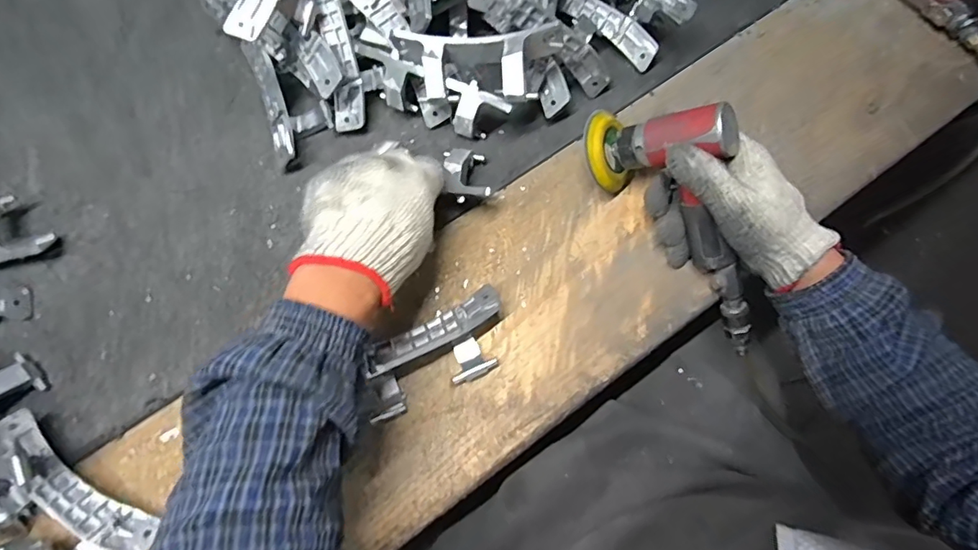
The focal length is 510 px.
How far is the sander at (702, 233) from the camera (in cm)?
42.8
